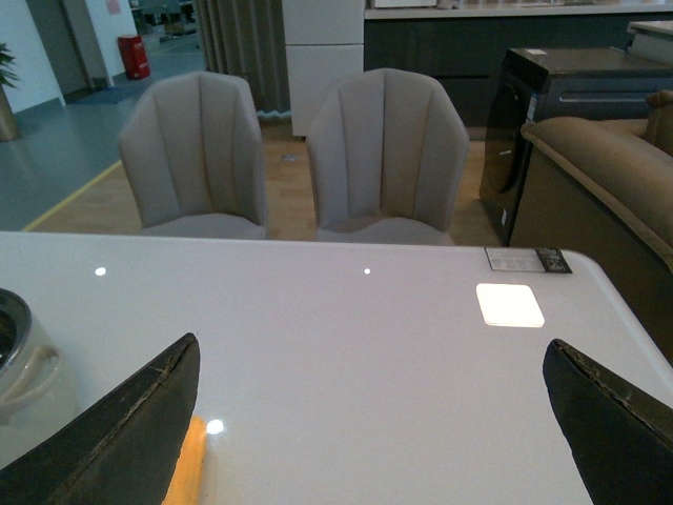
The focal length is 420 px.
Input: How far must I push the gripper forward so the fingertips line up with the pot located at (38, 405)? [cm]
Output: 18.3 centimetres
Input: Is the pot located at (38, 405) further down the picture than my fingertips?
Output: yes
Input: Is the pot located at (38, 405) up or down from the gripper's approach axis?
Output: down
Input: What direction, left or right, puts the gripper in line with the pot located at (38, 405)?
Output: left
